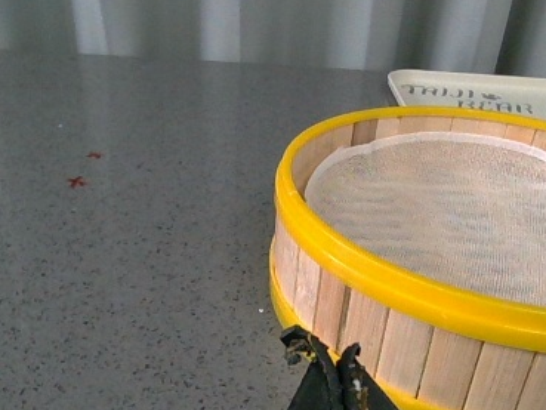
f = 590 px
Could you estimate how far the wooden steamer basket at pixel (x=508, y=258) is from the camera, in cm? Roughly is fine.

29

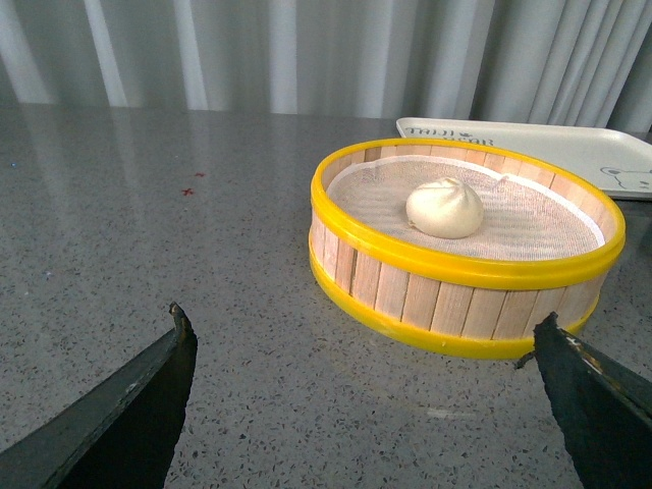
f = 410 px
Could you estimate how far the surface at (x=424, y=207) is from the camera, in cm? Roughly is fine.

30

